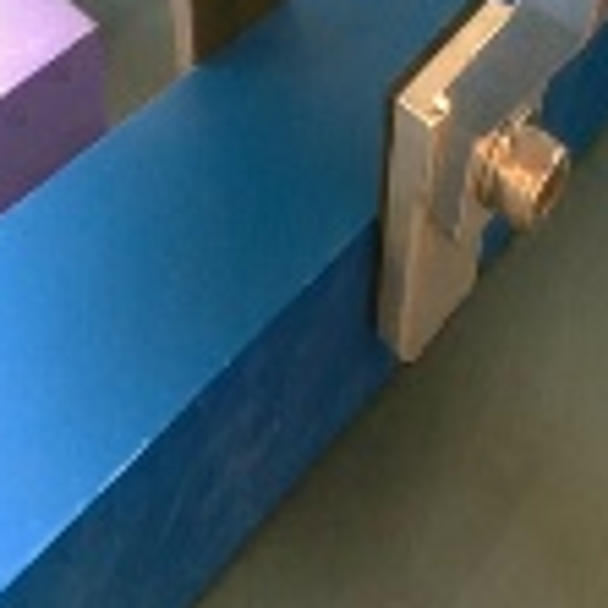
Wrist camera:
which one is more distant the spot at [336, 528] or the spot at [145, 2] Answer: The spot at [145, 2].
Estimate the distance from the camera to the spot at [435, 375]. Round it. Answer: Around 16 centimeters.
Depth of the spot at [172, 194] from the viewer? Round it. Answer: Around 12 centimeters.
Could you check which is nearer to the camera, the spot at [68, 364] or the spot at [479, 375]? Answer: The spot at [68, 364].
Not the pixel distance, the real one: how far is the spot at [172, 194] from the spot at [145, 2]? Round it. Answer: Around 11 centimeters.
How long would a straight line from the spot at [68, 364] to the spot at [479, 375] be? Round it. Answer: Around 8 centimeters.
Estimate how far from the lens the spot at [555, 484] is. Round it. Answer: Around 15 centimeters.
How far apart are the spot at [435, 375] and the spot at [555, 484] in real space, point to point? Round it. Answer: Around 3 centimeters.
